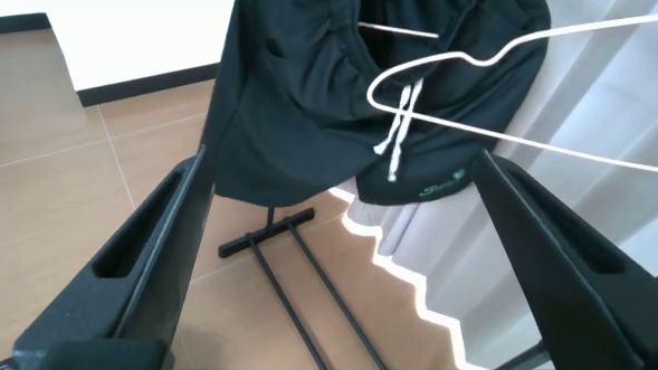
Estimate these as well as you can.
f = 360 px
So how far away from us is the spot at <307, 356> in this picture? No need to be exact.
Approximately 115 cm.
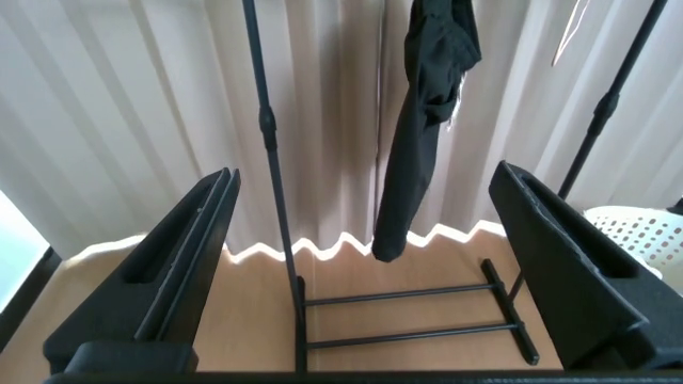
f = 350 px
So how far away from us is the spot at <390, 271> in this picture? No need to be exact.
Approximately 144 cm.
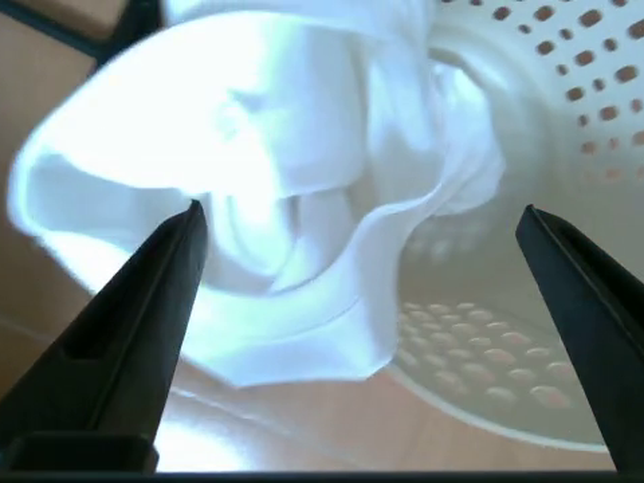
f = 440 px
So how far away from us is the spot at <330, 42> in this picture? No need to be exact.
Approximately 19 cm.
